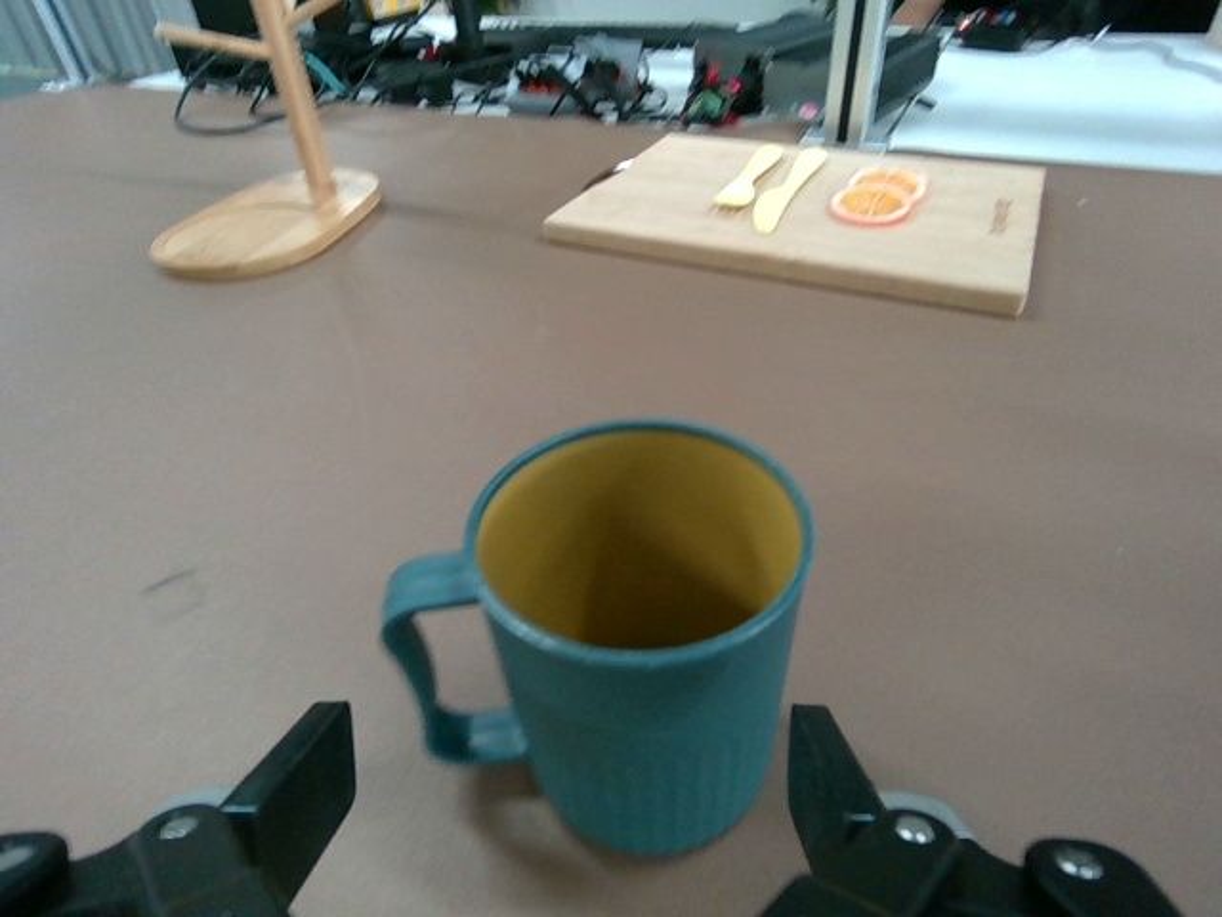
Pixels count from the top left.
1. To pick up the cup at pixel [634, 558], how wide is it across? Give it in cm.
9.9 centimetres.
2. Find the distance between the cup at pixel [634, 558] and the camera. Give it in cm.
22.7 centimetres.
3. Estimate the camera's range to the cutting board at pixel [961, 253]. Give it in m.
0.475 metres.
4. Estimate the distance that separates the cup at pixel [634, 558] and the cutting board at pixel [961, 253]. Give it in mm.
369 millimetres.
